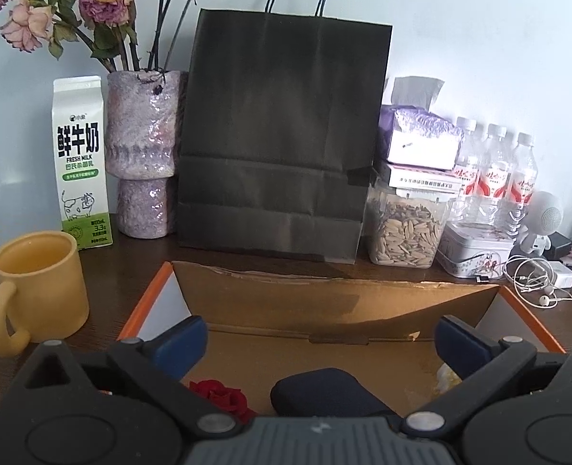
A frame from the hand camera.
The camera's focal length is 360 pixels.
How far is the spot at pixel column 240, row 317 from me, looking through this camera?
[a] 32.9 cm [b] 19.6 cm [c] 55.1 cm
a

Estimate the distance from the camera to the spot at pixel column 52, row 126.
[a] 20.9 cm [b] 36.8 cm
b

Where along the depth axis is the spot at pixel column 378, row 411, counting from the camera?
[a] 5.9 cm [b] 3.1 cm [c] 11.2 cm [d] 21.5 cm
d

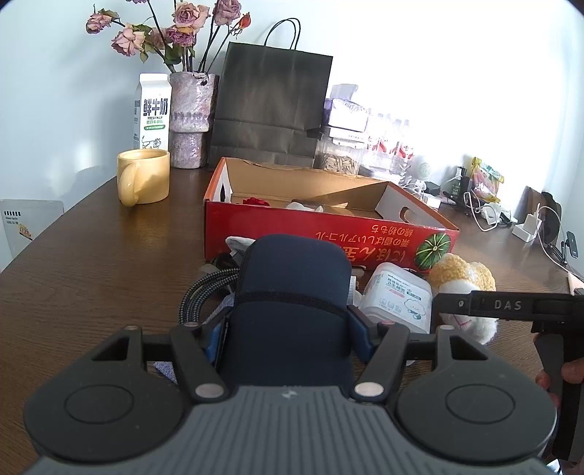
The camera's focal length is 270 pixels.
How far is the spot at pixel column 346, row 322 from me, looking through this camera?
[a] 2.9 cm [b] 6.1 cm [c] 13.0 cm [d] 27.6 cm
c

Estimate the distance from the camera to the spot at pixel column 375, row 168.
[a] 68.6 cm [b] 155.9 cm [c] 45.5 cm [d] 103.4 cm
a

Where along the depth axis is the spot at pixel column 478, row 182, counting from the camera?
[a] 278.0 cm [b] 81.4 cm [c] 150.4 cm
b

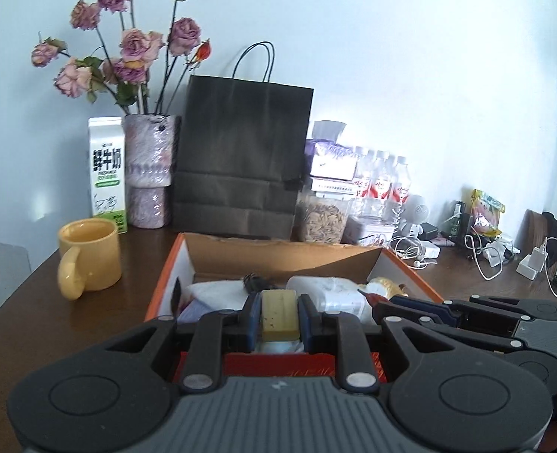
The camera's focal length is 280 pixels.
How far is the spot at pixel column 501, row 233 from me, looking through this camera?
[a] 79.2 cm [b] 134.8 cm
a

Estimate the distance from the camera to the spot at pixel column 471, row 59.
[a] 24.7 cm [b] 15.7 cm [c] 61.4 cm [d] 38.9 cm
c

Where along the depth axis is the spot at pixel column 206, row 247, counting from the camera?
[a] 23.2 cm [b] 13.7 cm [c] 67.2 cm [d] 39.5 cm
d

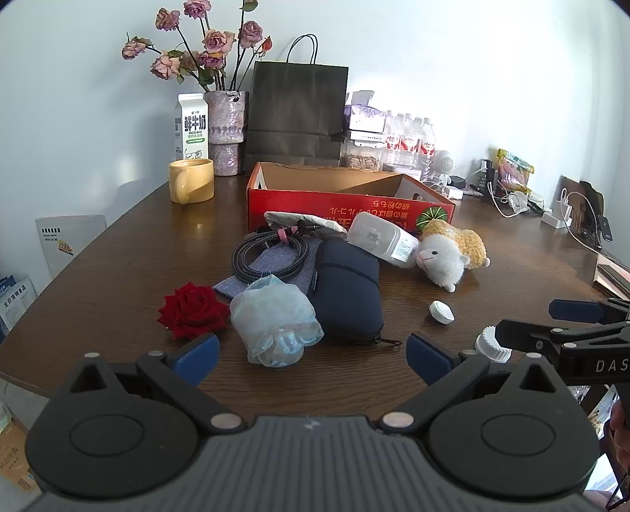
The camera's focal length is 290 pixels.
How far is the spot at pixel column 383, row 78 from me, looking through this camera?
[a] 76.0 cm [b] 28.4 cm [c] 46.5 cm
a

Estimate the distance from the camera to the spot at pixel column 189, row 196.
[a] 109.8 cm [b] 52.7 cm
b

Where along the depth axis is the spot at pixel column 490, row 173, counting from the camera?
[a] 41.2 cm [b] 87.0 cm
b

